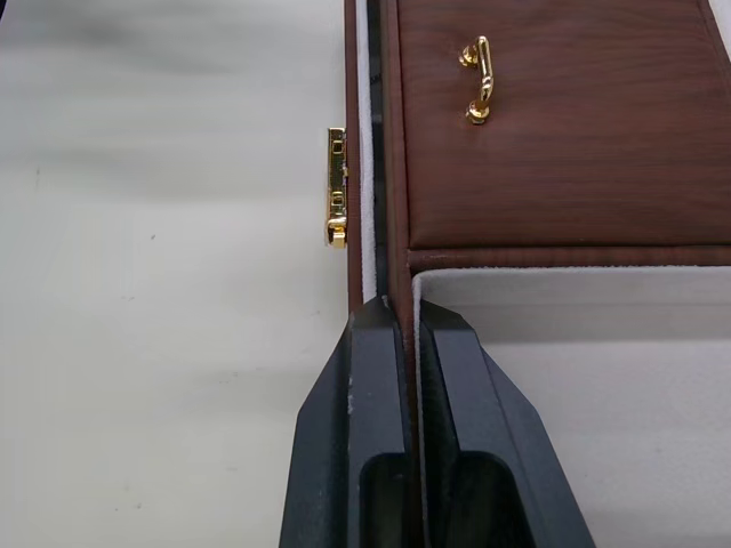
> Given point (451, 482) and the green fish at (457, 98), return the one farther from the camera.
not in this picture
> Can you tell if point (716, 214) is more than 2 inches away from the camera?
yes
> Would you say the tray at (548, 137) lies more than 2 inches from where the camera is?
yes
